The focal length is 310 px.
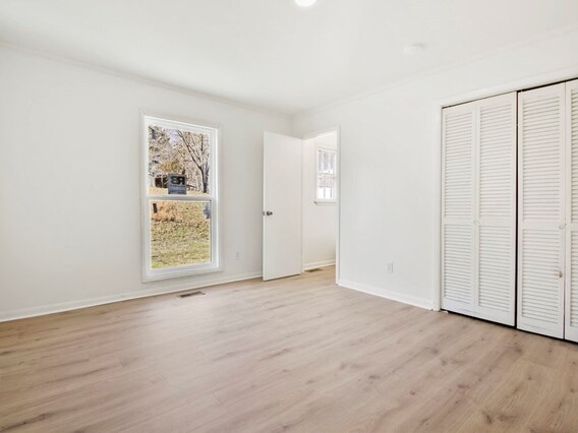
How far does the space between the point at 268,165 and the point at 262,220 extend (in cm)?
85

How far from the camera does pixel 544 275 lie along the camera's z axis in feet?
8.99

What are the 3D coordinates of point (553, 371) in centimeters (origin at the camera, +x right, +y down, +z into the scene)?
(175, 103, 215)

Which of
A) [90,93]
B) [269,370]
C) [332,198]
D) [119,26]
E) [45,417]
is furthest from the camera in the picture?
[332,198]

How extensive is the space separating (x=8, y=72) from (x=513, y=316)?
5163 mm

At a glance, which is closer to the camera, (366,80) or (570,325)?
(570,325)

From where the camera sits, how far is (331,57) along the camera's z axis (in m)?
3.12

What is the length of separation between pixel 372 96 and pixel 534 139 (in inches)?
72.3

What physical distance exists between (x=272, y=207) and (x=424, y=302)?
2371 millimetres

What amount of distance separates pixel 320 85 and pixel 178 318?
3116mm

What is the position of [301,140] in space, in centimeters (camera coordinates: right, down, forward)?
(20, -122, 505)

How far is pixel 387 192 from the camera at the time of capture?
3.88m

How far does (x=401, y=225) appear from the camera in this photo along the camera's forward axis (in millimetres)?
3733

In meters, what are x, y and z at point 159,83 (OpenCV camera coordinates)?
(-1.58, -1.61, 3.73)

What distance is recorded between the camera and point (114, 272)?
3.46m

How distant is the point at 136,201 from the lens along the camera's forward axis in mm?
3604

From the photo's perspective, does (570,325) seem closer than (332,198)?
Yes

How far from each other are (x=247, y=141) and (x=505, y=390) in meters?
3.97

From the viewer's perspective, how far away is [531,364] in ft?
7.38

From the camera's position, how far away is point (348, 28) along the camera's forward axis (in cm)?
263

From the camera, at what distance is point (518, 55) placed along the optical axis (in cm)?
286

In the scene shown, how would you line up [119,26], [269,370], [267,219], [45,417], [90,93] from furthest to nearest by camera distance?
[267,219], [90,93], [119,26], [269,370], [45,417]

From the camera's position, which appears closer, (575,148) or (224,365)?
(224,365)
